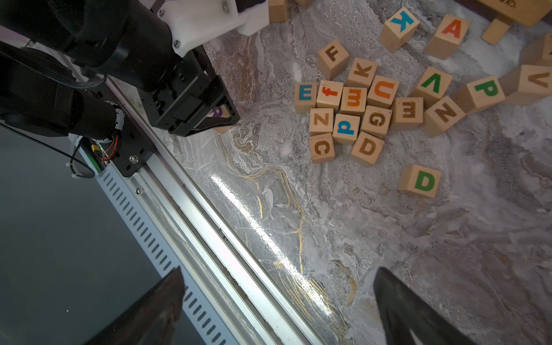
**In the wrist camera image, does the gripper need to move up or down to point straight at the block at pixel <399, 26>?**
Up

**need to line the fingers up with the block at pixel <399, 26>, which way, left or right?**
Right

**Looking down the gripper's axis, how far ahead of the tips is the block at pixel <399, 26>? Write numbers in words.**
Nine inches

